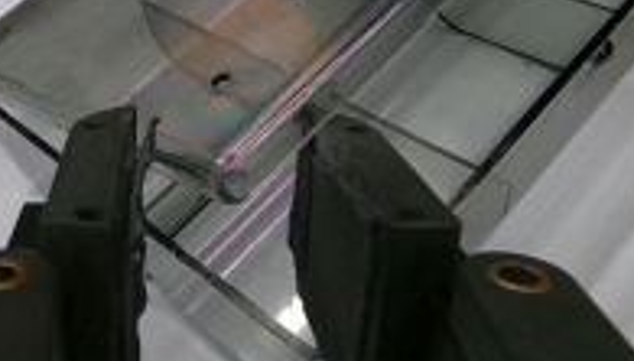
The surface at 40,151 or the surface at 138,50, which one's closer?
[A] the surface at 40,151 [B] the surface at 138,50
[A]
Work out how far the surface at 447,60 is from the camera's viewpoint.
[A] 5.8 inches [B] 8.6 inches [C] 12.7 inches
[B]
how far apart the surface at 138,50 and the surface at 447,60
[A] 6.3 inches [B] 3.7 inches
[B]
